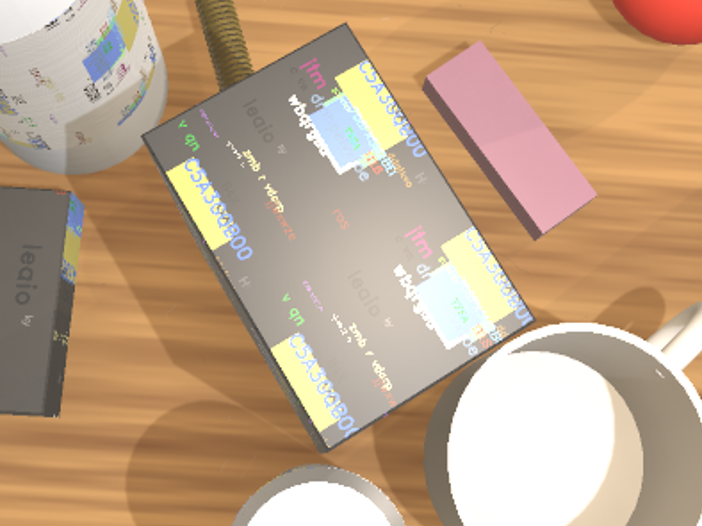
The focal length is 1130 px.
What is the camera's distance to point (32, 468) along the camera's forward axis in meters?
0.45

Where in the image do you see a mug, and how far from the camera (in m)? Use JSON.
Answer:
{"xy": [578, 457], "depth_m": 0.453}

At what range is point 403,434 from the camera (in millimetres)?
456

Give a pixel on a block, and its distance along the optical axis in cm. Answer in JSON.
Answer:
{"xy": [508, 139], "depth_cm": 46.0}

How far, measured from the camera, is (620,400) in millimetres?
458

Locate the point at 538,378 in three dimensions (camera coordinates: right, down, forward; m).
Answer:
(0.076, 0.046, 0.458)

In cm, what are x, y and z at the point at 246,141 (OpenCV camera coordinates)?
(-2.7, -3.2, 29.8)

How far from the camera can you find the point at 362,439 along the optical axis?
1.494ft

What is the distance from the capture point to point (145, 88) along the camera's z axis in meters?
0.43

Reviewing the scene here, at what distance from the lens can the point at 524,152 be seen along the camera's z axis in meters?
0.46

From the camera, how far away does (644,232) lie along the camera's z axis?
47.4 centimetres

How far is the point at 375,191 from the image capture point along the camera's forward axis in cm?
29.7
